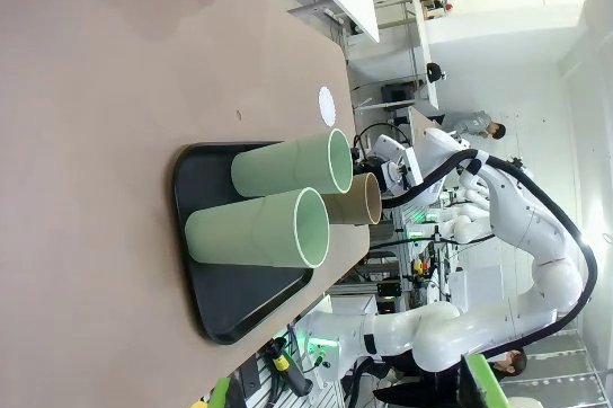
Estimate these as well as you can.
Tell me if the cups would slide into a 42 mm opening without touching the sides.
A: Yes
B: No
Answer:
B
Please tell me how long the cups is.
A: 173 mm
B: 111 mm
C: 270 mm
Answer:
A
